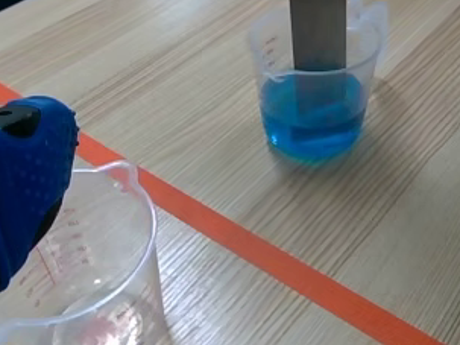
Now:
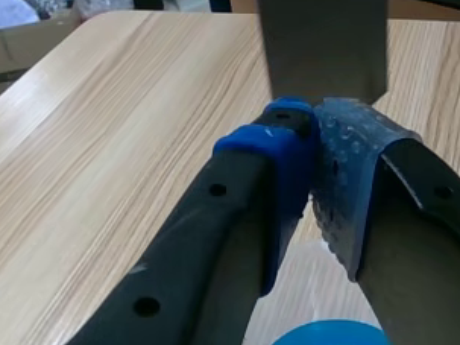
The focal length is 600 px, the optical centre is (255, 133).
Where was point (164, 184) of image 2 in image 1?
[260, 1]
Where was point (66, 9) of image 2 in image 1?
out of view
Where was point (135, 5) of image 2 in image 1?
out of view
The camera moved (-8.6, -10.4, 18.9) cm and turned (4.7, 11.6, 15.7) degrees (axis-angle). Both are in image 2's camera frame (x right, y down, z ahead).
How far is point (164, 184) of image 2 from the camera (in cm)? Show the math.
Same point in image 1: (260, 1)
Lens distortion: small
Without the rotation = (260, 1) rotated by (-4.7, -11.6, -15.7) degrees = (109, 69)
Parallax in y = 69 - 184 = -115 px
Pixels from centre = 69 - 133 = -64 px
Depth = (focal length * move down - pixels from centre * move ahead) / parallax = (600 * (-10.4) - (-64) * 18.9) / (-115) = (-6240 - (-1209.6)) / (-115) = -5030.4 / (-115) = 43.7 cm
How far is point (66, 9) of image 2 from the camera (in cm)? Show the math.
Same point in image 1: out of view, so can't triangulate
Depth ~ 205.5 cm
